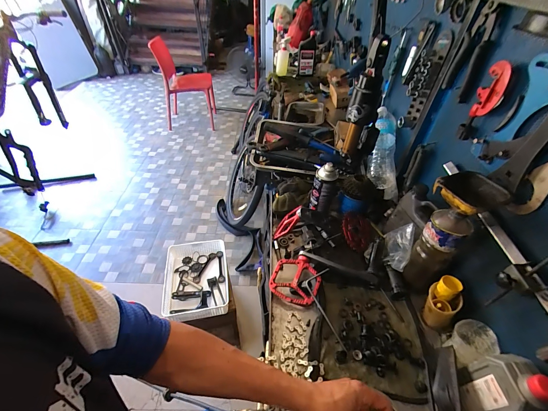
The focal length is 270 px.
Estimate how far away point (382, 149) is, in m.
0.855
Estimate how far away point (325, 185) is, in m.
0.755
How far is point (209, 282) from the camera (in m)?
1.103
